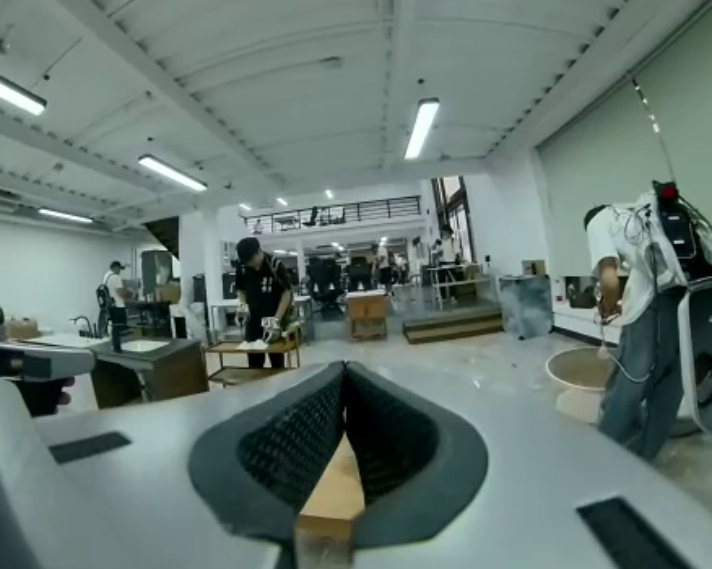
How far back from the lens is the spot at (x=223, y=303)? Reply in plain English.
The depth at the spot at (x=223, y=303) is 4.08 m.

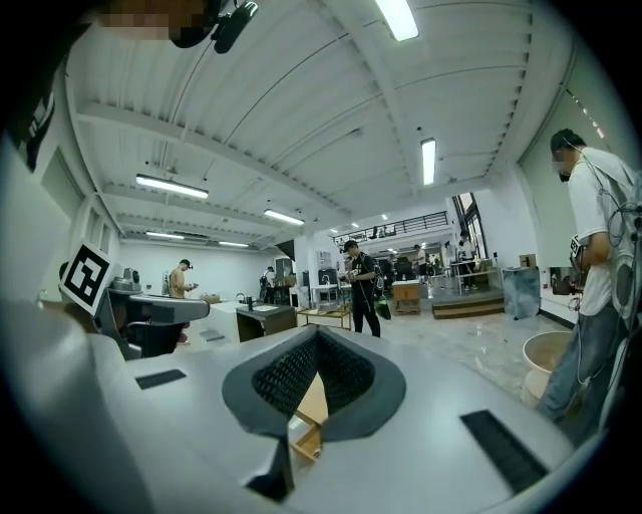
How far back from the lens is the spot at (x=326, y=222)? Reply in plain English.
The depth at the spot at (x=326, y=222) is 4.69 m.

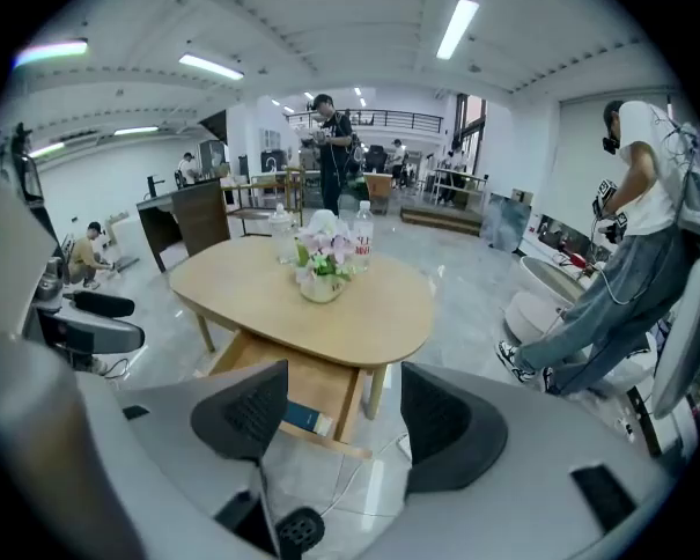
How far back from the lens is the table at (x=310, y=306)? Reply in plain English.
The depth at the table at (x=310, y=306) is 0.44 m.

